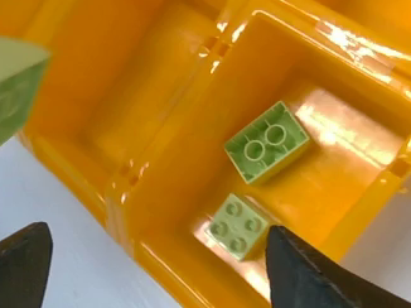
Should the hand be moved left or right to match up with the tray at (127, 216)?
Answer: Left, I think.
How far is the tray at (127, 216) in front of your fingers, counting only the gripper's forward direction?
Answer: Roughly 88 mm.
